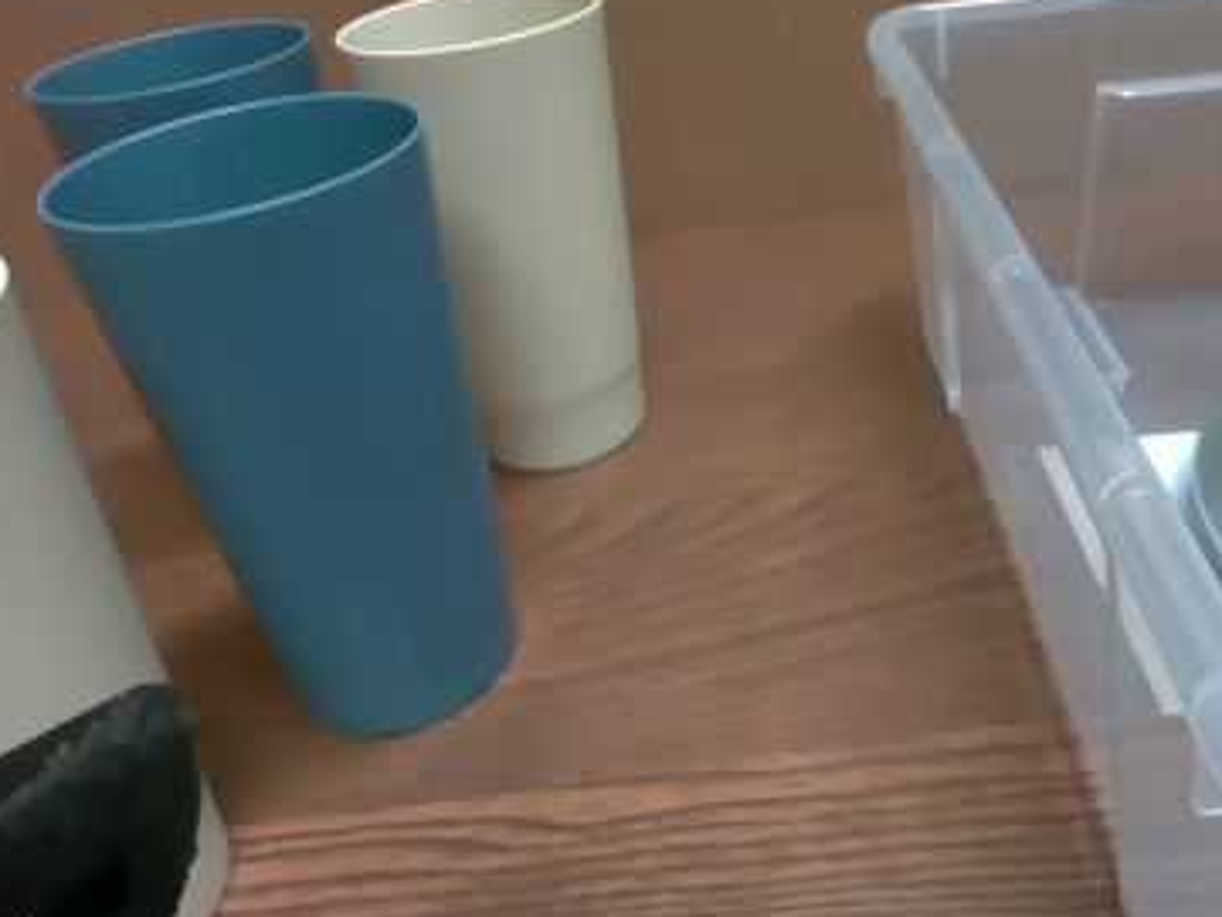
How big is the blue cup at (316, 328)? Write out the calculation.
Physical span ≈ 17.9 cm
Edge pixels: (202, 117), (501, 669)
Span in the image = √((501 - 202)² + (669 - 117)²) = 628 px
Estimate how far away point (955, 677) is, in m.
0.317
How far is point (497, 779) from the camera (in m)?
0.303
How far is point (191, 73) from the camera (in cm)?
38.8
